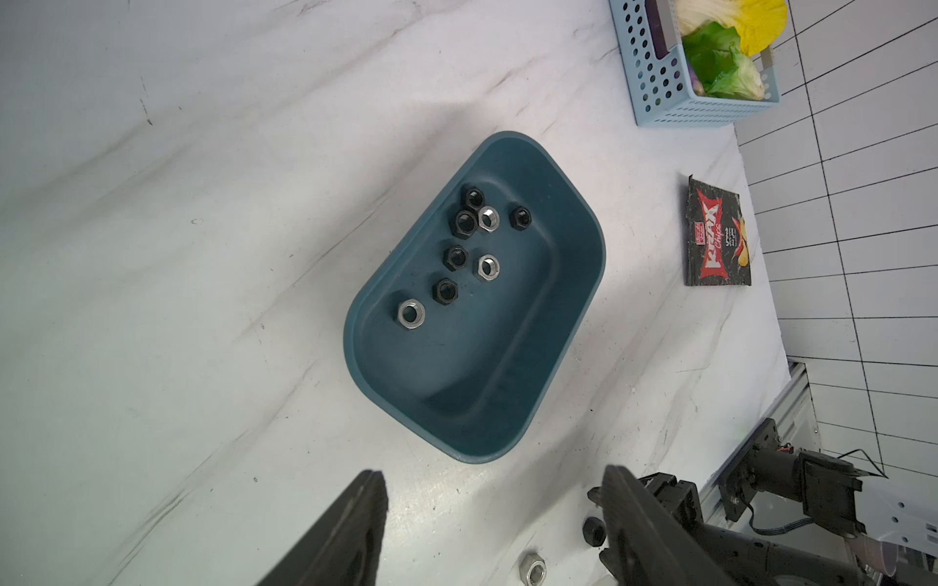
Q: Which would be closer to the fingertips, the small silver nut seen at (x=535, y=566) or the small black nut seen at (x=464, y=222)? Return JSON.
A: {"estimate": "small black nut"}
